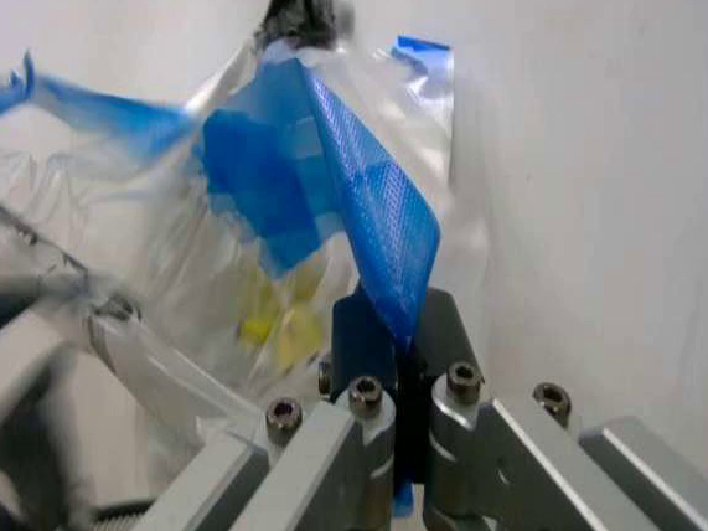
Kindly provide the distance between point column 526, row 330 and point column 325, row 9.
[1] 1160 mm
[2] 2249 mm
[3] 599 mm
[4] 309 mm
4
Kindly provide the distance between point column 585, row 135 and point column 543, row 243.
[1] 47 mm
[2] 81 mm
2
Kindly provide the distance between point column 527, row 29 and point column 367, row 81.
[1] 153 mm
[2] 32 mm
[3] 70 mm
1
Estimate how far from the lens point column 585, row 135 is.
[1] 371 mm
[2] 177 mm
1
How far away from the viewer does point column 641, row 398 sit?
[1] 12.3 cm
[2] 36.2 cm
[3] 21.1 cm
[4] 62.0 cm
2
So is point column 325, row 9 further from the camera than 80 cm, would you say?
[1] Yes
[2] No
2
